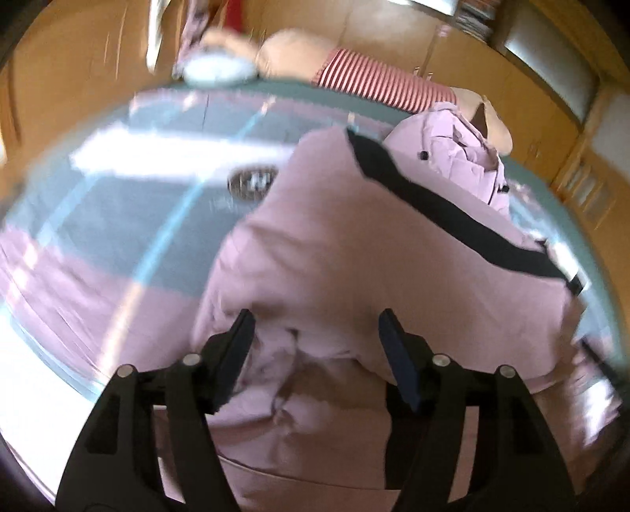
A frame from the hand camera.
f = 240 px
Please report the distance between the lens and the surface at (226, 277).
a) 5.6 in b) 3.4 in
a) 5.6 in
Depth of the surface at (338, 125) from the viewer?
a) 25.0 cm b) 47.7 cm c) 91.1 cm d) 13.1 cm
b) 47.7 cm
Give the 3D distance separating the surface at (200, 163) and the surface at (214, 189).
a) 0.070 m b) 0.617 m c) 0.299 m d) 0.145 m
a) 0.070 m
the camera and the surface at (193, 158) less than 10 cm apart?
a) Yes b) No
b) No
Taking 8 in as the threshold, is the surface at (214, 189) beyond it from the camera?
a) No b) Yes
b) Yes
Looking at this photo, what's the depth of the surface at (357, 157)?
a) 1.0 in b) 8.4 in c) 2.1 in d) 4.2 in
b) 8.4 in
